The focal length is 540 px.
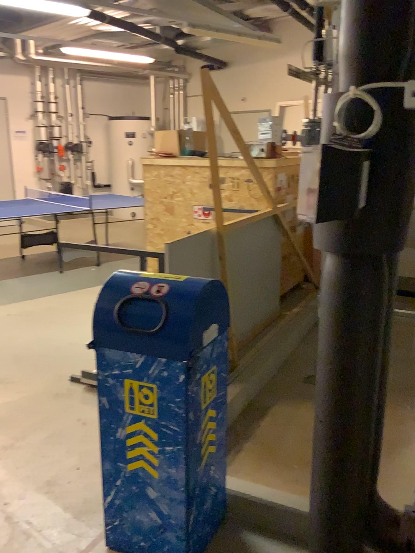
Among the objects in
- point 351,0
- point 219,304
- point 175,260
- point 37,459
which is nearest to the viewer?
point 351,0

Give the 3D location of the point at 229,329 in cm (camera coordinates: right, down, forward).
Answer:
(17, 41, 421)

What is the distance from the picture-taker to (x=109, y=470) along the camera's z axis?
2.01 meters

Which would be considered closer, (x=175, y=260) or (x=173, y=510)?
(x=173, y=510)

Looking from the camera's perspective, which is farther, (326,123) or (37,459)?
(37,459)

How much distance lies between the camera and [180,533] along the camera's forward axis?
1961 millimetres

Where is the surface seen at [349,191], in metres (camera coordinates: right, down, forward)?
(0.28, -0.17, 1.07)

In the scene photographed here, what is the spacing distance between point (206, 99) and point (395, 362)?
7.25 ft

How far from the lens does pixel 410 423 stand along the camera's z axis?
2.97 metres

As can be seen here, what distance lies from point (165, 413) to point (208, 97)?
220cm

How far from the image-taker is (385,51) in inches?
44.8

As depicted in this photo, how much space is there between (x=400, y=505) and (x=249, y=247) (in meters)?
2.37

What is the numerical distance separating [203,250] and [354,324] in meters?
2.32

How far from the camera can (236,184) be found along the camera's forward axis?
446 cm

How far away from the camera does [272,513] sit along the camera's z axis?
2.19 metres

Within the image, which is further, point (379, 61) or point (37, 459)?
point (37, 459)

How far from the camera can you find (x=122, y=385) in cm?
188

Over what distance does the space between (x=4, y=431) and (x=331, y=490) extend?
2.10m

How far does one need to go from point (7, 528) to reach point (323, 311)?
1.68 m

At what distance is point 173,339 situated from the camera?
5.80 feet

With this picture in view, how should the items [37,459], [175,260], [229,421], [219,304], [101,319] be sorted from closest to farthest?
[101,319] < [219,304] < [37,459] < [229,421] < [175,260]

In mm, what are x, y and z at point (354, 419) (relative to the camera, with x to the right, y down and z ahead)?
(371, 359, 1359)

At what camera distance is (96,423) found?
2898mm
